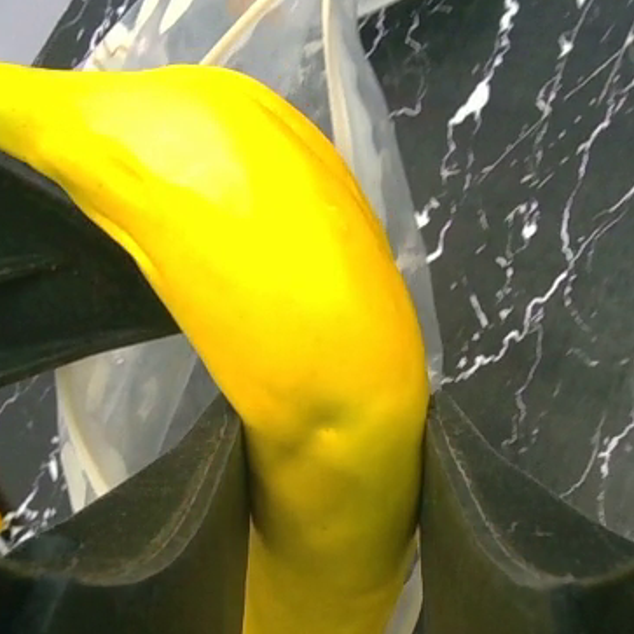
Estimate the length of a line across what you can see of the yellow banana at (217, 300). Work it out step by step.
True span ≈ 10.8 cm
Endpoints: (93, 72), (389, 615)
Apparent span = √((389 - 93)² + (615 - 72)²) = 618 px
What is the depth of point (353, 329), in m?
0.111
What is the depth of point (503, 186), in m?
0.367
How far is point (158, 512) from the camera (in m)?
0.087
